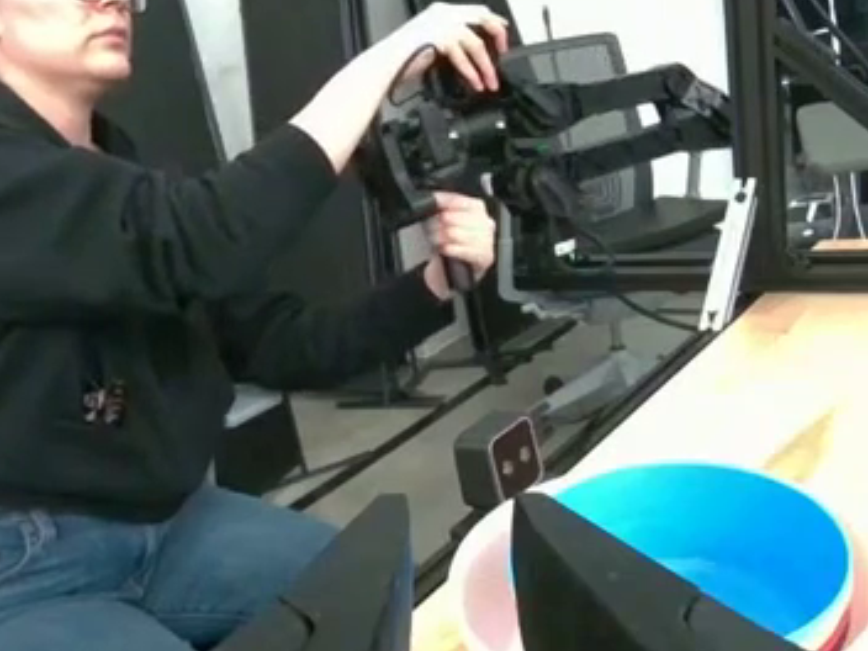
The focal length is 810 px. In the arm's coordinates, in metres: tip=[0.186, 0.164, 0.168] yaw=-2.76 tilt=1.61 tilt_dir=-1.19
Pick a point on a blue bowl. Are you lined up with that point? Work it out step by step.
Blue bowl: at (733, 528)
Going straight down, the gripper lands: below the image
Offset right in the image ≈ 0.104 m
Offset up in the image ≈ 0.200 m
Image right, in the arm's axes = (cos(yaw), sin(yaw)) = (cos(-2.76), sin(-2.76)) = (-0.928, -0.372)
Image up, in the arm's axes = (-sin(yaw), cos(yaw)) = (0.372, -0.928)
Move = offset right · image right + offset up · image up = 0.104 · (-0.928, -0.372) + 0.200 · (0.372, -0.928) = (-0.022, -0.224) m
New position = tip + move = (0.186, 0.164) + (-0.022, -0.224) = (0.164, -0.060) m
Distance to move = √((-0.022)² + (-0.224)²) = 0.225 m
Lined up (within 0.02 m)? 0.225 ≥ 0.02, so no
